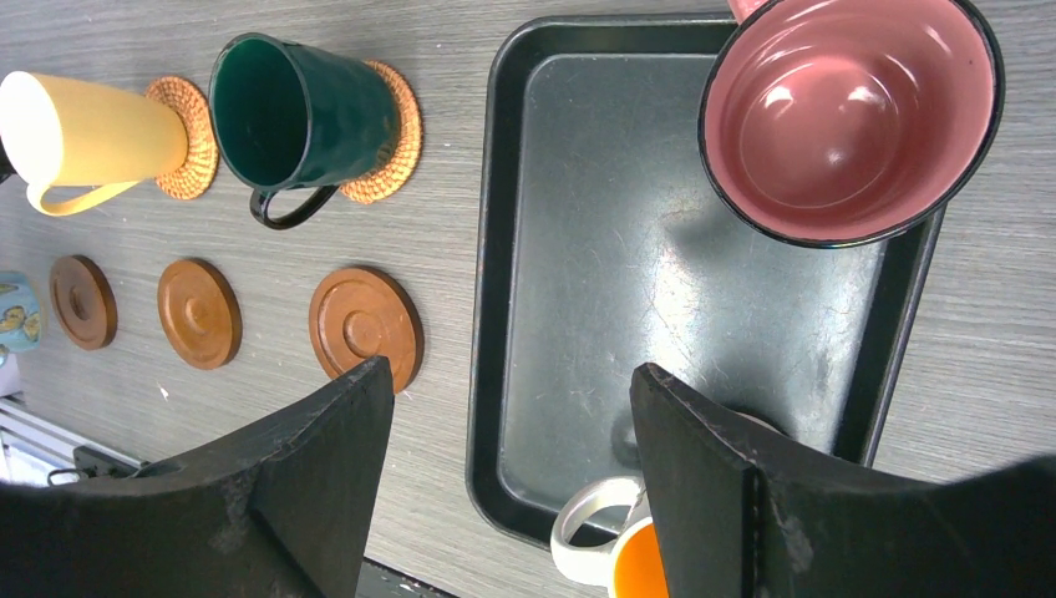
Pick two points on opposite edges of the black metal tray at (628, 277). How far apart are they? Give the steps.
Real size ≈ 24.1 cm
Opposite edges: (479, 271), (919, 296)
Apparent size = √((919 - 479)² + (296 - 271)²) = 441 px
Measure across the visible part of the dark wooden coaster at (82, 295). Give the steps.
Real size ≈ 10.7 cm
Opposite edges: (69, 256), (97, 348)
Apparent size = √((97 - 69)² + (348 - 256)²) = 96 px
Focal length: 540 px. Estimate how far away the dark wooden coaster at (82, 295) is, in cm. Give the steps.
Distance = focal length × real size / apparent size = 540 × 10.7 / 96 = 60.2 cm
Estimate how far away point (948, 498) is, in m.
0.04
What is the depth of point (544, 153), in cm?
34.3
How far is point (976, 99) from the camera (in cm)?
16.3
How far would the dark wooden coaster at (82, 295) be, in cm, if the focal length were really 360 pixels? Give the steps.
Distance = focal length × real size / apparent size = 360 × 10.7 / 96 = 40.1 cm
